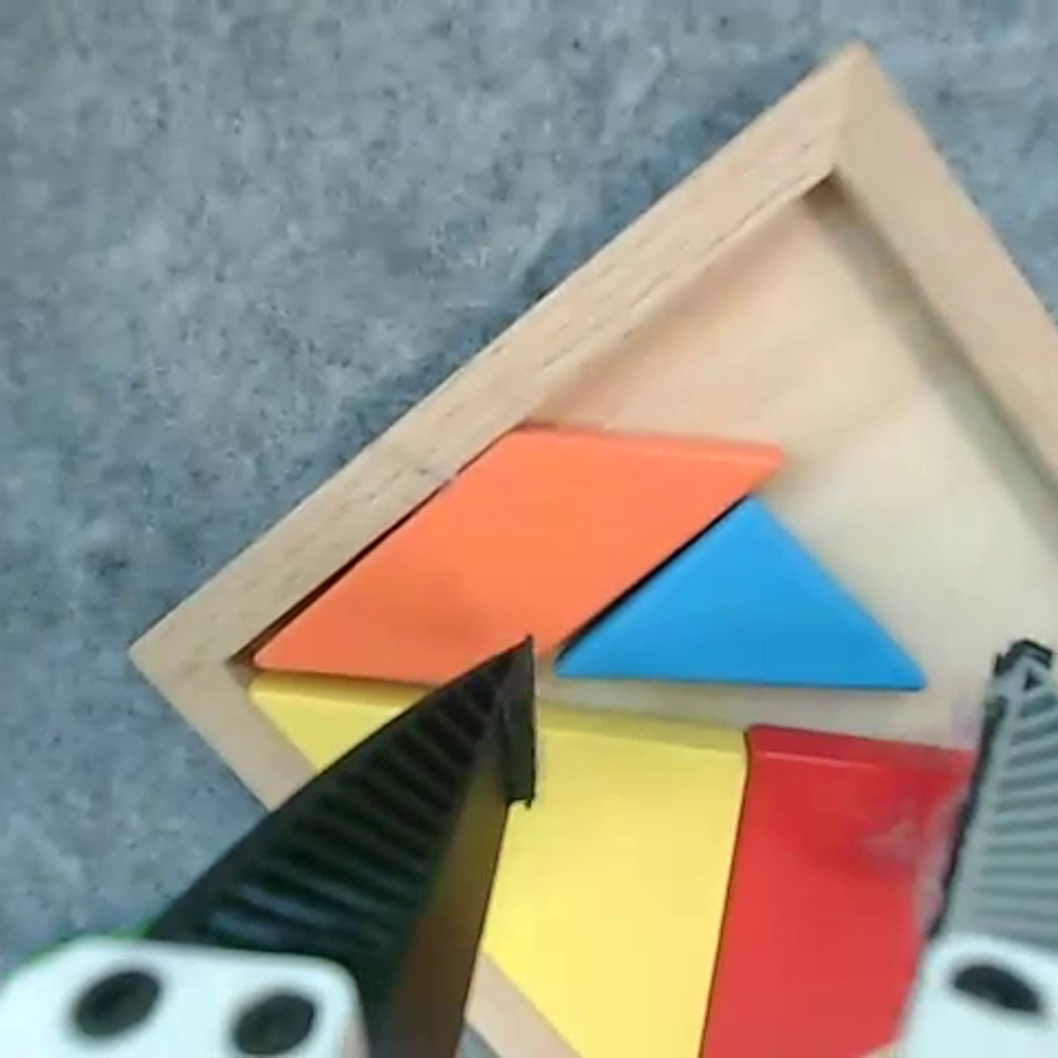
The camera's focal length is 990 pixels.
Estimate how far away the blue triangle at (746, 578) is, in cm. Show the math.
Real size ≈ 2.5 cm
Endpoints: (741, 684), (750, 497)
Apparent size = sqrt((750 - 741)^2 + (684 - 497)^2) = 187 px
Distance from the camera = focal length * real size / apparent size = 990 * 2.5 / 187 = 13.2 cm
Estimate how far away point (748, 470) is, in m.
0.122
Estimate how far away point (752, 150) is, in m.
0.113
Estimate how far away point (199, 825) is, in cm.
15.3
